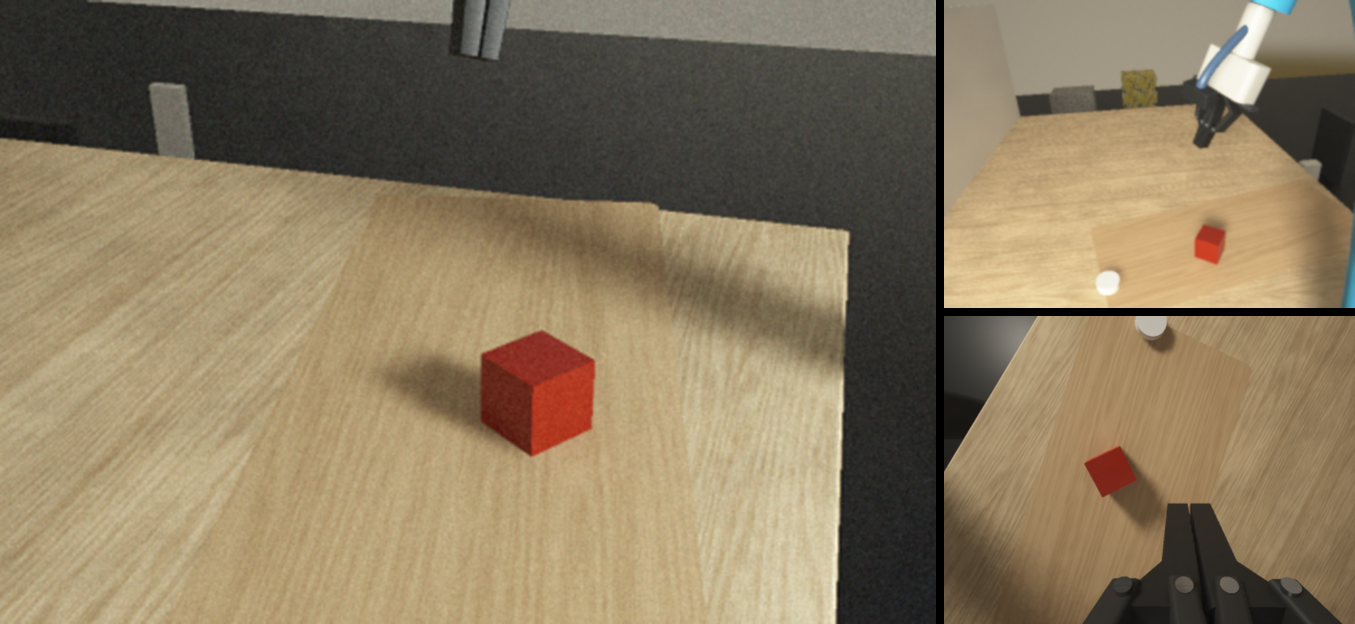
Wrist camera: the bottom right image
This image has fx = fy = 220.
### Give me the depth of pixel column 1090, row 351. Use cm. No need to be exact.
27cm.

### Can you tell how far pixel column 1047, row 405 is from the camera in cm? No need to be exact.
28cm.

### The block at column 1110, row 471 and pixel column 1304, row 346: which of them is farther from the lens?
Pixel column 1304, row 346.

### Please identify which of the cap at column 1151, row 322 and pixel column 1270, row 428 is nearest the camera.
The cap at column 1151, row 322.

